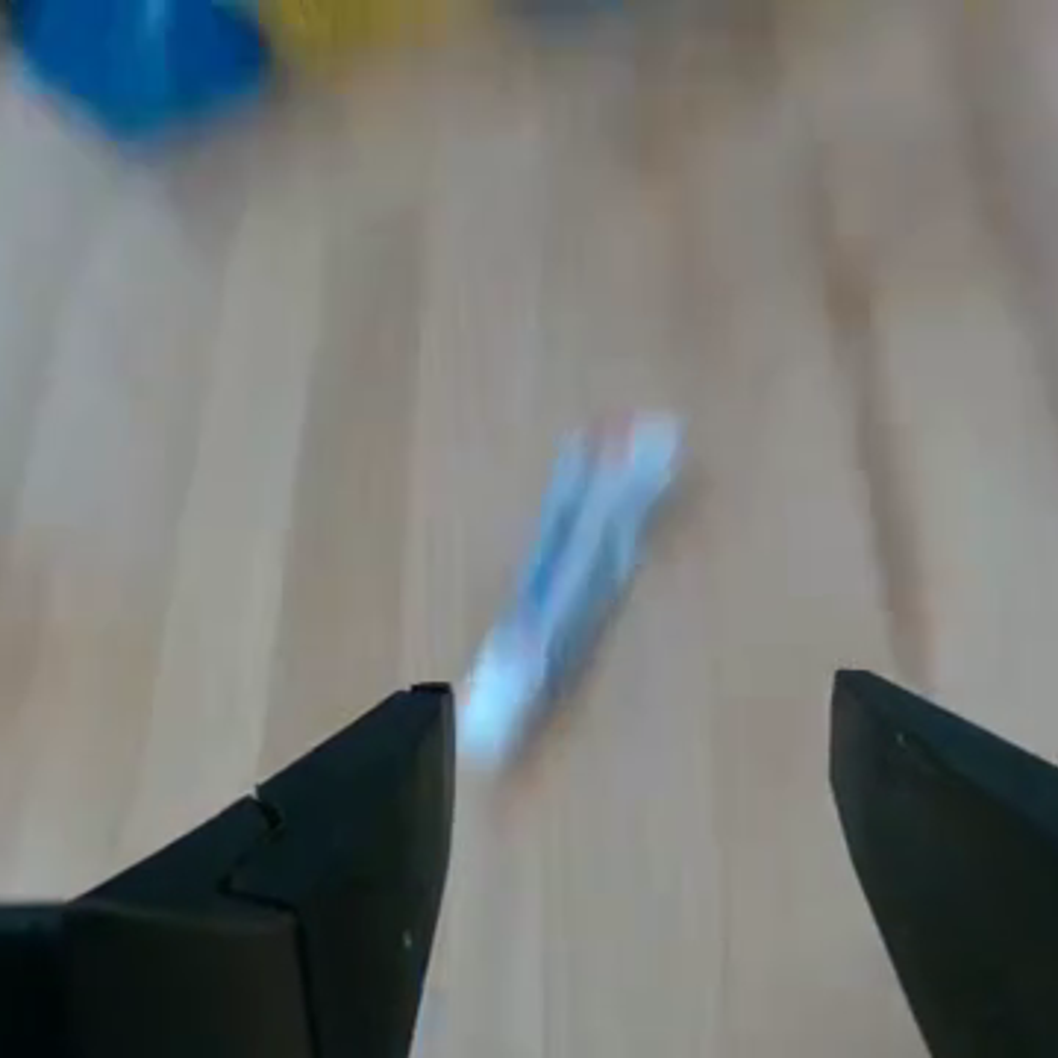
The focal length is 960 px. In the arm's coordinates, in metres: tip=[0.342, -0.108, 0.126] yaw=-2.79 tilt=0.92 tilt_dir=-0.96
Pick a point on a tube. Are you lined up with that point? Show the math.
Tube: at (571, 577)
Spot straight below the gripper: (783, 898)
Error right in the image: about -0.048 m
Error up in the image: about 0.088 m
Image right, in the arm's axes = (cos(yaw), sin(yaw)) = (cos(-2.79), sin(-2.79)) = (-0.939, -0.344)
Image up, in the arm's axes = (-sin(yaw), cos(yaw)) = (0.344, -0.939)
Move = error right * image right + error up * image up = -0.048 * (-0.939, -0.344) + 0.088 * (0.344, -0.939) = (0.075, -0.066) m
New position = tip + move = (0.342, -0.108) + (0.075, -0.066) = (0.417, -0.174) m
Distance to move = sqrt(0.075^2 + (-0.066)^2) = 0.100 m
Lined up (within 0.02 m)? 0.100 >= 0.02, so no
